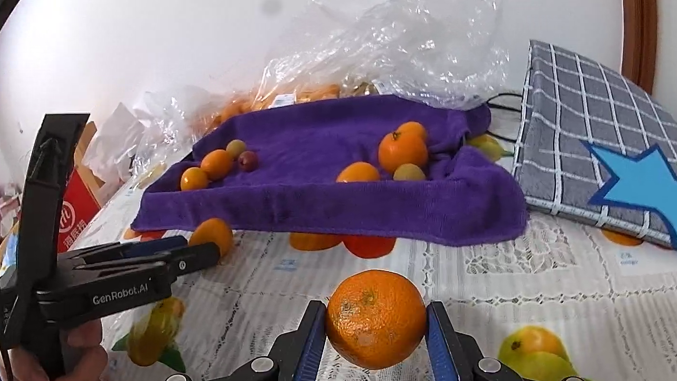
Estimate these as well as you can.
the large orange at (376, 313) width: 39 millimetres
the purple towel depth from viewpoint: 179 millimetres
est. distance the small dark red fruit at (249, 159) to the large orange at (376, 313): 264 millimetres
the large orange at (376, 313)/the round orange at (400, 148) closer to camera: the large orange
